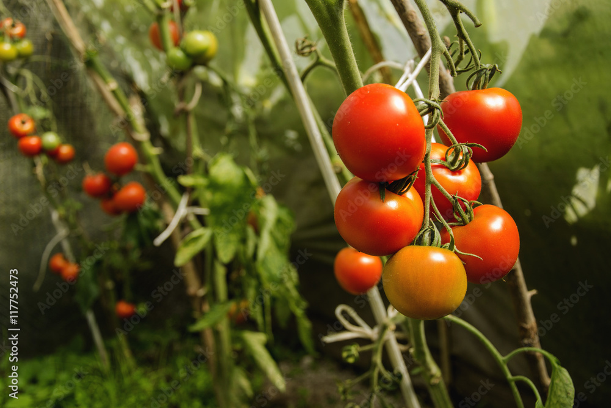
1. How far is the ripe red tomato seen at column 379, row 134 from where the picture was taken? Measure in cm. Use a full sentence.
The ripe red tomato seen at column 379, row 134 is at a depth of 29.8 cm.
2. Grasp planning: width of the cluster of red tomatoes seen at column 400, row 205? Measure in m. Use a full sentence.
The cluster of red tomatoes seen at column 400, row 205 is roughly 0.132 m across.
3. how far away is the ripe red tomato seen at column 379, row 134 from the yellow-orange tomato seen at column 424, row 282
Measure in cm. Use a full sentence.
The ripe red tomato seen at column 379, row 134 lies at a distance from the yellow-orange tomato seen at column 424, row 282 of about 11.0 cm.
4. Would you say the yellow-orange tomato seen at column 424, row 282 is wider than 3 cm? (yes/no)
Yes
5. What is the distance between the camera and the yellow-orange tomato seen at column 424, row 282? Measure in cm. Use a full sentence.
Looking through the camera, the yellow-orange tomato seen at column 424, row 282 is about 30.3 cm away.
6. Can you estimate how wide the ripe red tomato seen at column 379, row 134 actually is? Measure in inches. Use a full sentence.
The estimated width of the ripe red tomato seen at column 379, row 134 is 2.7 in.
